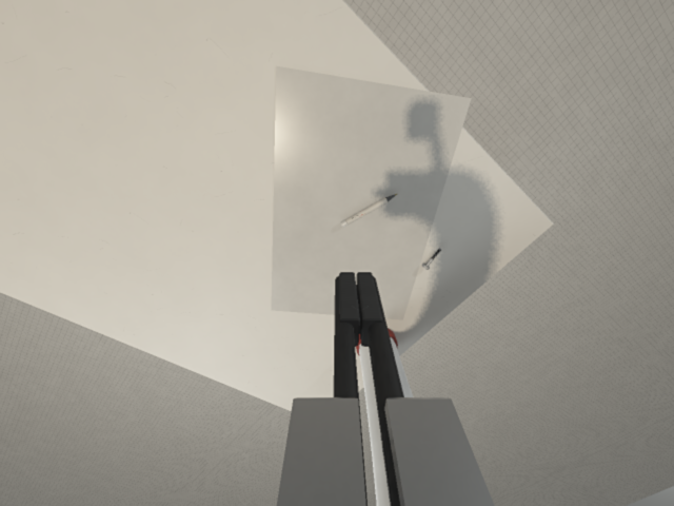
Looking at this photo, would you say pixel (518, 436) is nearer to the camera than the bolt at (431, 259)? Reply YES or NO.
NO.
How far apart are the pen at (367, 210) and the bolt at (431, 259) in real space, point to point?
Around 0.157 metres.
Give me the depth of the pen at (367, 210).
Around 0.417 metres.
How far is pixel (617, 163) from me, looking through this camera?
Around 1.088 metres.
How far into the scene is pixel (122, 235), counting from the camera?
Around 0.428 metres.
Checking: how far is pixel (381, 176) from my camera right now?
Around 0.404 metres.
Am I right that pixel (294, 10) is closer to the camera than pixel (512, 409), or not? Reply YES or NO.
YES.
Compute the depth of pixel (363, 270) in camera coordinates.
Around 0.479 metres.
